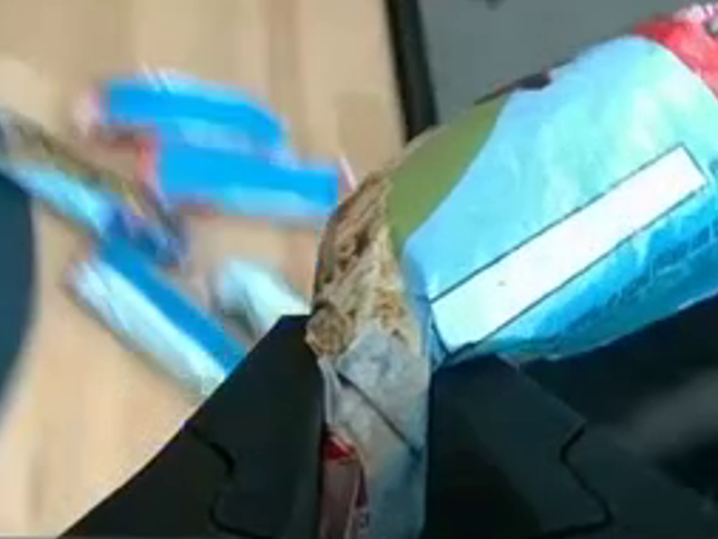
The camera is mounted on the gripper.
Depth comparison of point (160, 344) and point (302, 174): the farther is point (302, 174).
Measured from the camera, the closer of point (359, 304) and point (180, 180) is point (359, 304).
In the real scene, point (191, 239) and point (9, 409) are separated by 14.4cm, point to point.
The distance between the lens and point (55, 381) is 47.0cm.
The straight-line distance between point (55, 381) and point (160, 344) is 5.8cm.
